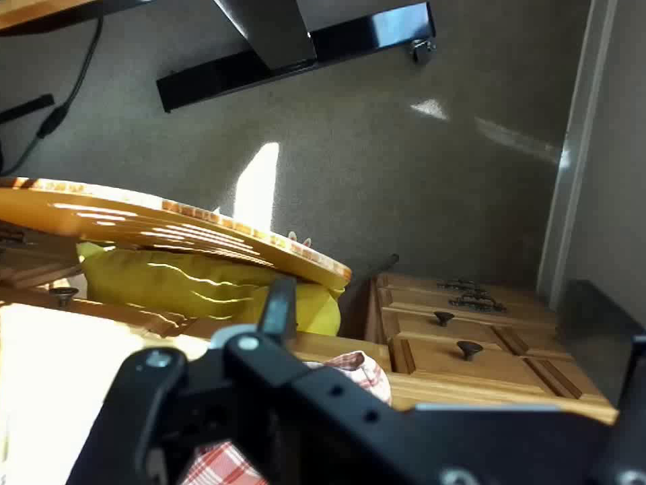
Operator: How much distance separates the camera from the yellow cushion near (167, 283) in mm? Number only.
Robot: 777
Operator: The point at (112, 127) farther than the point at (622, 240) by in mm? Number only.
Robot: 334
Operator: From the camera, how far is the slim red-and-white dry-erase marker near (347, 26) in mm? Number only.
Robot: no slim red-and-white dry-erase marker in this image
